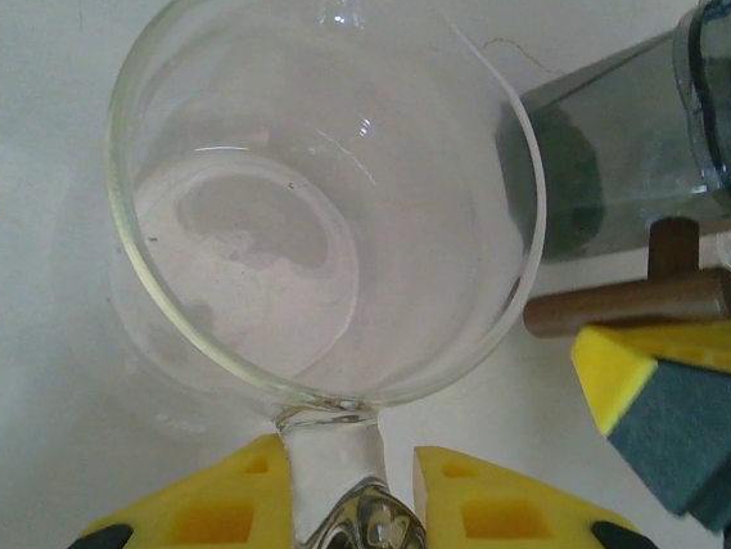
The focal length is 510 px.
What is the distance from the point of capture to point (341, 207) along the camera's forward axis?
19.8 cm

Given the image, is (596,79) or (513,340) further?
(513,340)

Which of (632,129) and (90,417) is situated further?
(632,129)

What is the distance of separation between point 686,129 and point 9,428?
0.25 m

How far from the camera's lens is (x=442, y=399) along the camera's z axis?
22.1 centimetres

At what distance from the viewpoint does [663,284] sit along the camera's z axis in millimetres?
184

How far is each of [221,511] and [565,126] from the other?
0.707ft

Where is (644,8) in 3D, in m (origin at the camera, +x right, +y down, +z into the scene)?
(0.187, -0.179, 0.343)

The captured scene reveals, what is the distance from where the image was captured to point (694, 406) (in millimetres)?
165

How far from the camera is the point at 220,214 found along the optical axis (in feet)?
0.58

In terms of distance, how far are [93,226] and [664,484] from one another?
21.2 centimetres

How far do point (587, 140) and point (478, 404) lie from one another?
0.13 metres

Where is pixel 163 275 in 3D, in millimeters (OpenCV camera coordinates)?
(-67, 0, 165)

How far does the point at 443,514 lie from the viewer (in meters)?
0.07

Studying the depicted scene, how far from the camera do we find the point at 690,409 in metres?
0.17

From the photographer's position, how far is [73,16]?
0.17 meters

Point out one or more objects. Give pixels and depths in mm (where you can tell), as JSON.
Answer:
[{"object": "glass carafe", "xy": [330, 193]}, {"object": "dripper", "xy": [612, 154], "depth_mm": 212}]

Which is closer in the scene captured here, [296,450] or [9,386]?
[296,450]
